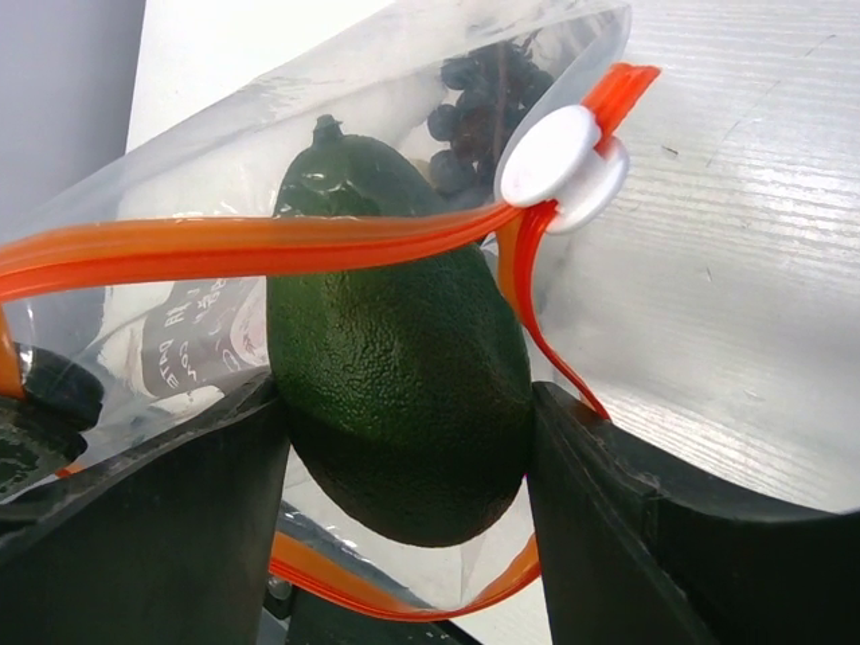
- By how much, and which way, is the white slider off to the side of the gripper?
- Right: 3.0 centimetres
